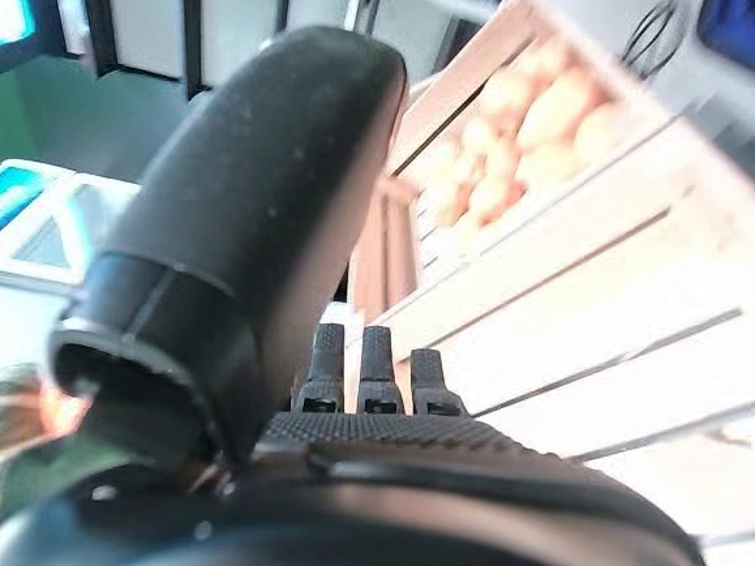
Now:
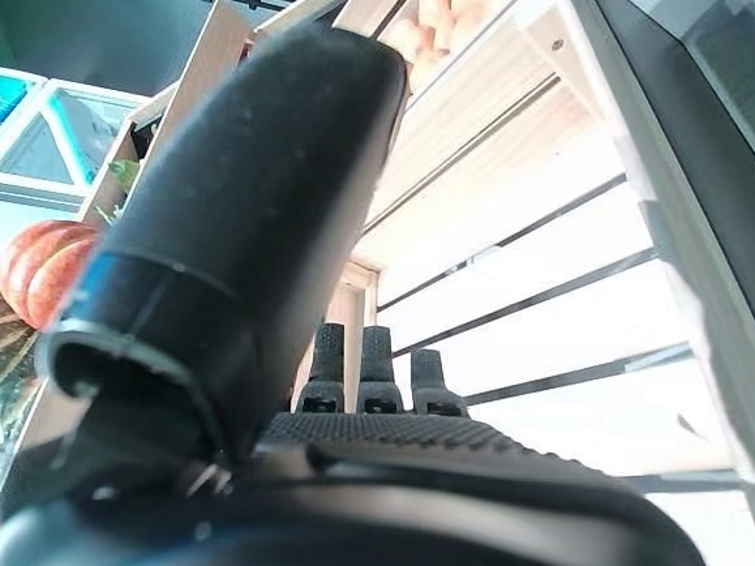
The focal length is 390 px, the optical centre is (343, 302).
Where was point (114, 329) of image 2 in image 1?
on the gripper
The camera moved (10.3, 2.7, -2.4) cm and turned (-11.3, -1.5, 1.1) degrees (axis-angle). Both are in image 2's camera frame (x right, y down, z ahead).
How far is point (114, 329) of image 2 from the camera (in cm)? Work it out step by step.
In image 1: it moves with the camera, so can't triangulate
Depth: about 4.8 cm
